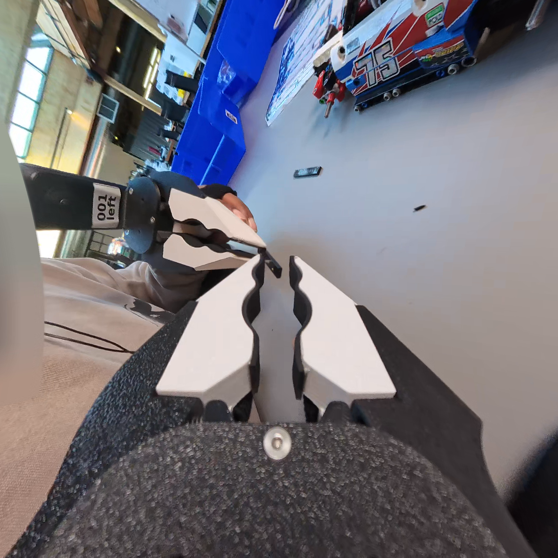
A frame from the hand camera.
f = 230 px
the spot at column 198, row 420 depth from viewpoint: 6 centimetres
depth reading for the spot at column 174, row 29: 216 centimetres
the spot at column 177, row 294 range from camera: 35 centimetres
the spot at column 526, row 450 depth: 9 centimetres
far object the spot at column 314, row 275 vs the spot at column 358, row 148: the spot at column 358, row 148
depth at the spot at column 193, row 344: 8 centimetres
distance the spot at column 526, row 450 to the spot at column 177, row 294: 36 centimetres
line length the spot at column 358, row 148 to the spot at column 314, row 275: 15 centimetres
